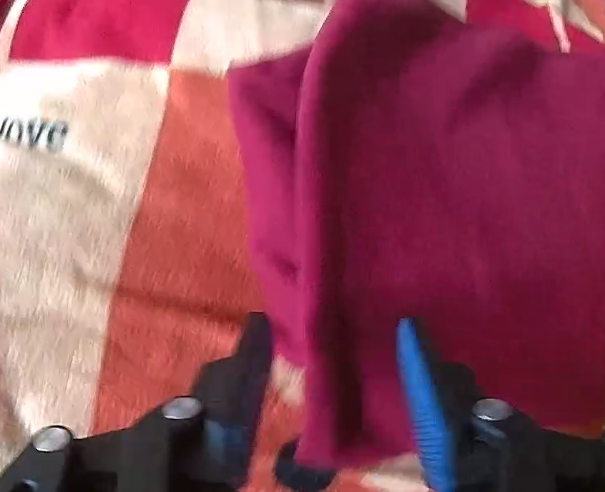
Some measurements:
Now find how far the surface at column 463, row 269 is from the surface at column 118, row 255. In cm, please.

15.4 centimetres

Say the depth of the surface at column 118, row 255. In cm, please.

18.9 centimetres

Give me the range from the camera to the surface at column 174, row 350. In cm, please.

18.0 centimetres

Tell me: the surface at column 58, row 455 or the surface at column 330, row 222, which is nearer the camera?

the surface at column 58, row 455

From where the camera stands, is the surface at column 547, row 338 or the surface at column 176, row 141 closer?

the surface at column 547, row 338

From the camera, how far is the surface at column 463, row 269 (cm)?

18.0 centimetres

